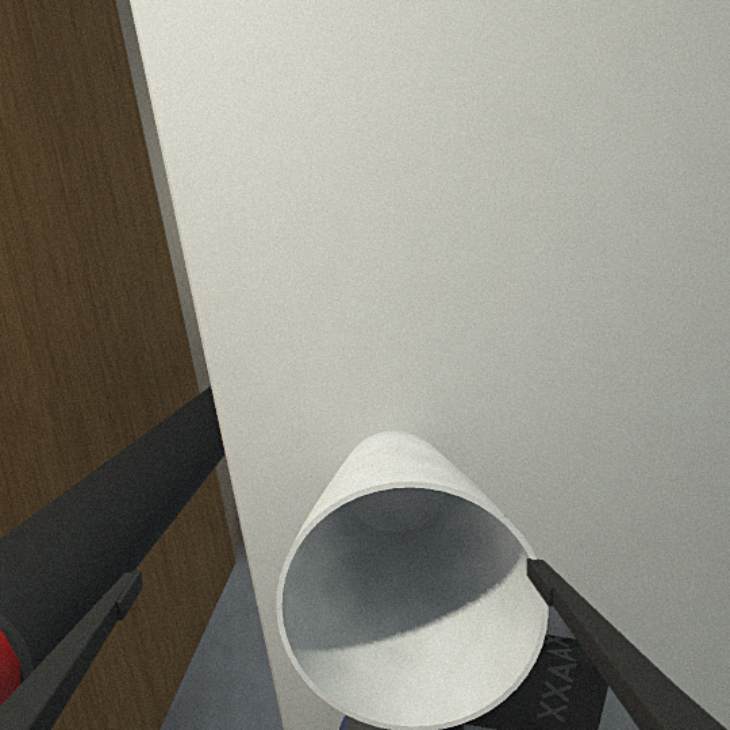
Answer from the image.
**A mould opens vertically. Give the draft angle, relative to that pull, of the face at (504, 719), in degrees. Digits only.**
90

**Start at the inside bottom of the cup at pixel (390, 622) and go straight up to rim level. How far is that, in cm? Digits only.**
12

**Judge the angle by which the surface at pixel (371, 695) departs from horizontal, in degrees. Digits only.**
84

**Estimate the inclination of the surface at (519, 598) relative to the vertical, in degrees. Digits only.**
6

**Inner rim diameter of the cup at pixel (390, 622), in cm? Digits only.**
9

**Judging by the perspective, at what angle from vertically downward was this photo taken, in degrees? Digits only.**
9

